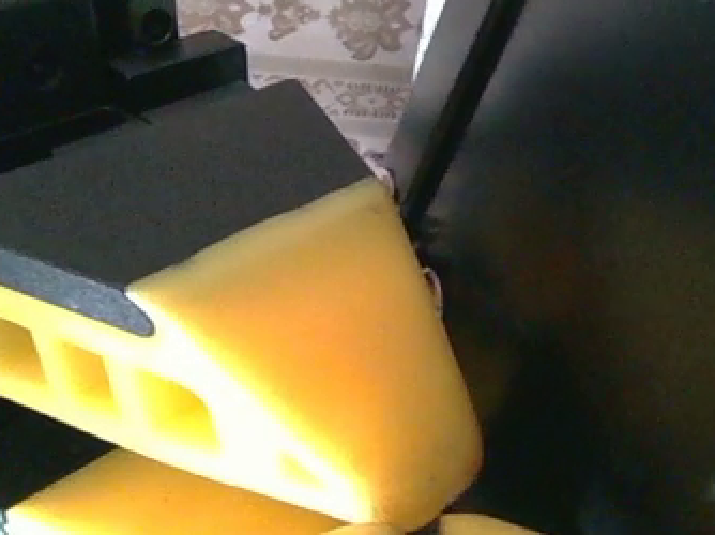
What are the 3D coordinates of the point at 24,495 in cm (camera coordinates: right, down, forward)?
(-4.9, 3.4, 12.7)

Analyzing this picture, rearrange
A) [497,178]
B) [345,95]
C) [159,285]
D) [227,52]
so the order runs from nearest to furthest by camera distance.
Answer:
[159,285]
[497,178]
[227,52]
[345,95]

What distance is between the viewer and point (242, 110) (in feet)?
0.395

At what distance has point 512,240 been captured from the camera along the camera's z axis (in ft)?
0.358

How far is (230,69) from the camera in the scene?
0.142 m

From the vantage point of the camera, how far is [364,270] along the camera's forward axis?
3.76 inches

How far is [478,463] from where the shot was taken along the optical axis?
0.308ft

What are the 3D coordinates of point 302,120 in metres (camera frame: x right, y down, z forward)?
(-0.008, -0.021, 0.118)

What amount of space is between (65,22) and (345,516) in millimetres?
84

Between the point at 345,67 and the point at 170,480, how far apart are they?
0.623 meters

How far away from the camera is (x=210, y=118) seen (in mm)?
118

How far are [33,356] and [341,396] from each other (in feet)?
0.137

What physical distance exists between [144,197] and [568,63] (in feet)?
0.171

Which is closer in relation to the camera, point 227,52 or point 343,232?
point 343,232

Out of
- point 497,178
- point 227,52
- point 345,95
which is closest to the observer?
point 497,178

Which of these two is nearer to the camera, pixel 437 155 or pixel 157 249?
pixel 157 249

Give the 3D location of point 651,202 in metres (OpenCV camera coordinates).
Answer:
(0.031, -0.007, 0.085)

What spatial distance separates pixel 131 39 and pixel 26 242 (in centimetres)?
5.7

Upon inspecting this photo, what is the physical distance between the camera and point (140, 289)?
8.6 cm

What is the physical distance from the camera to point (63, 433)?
136 millimetres

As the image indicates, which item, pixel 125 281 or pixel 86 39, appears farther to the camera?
pixel 86 39

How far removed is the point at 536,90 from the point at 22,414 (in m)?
0.096

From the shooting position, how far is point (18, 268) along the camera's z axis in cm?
9.2
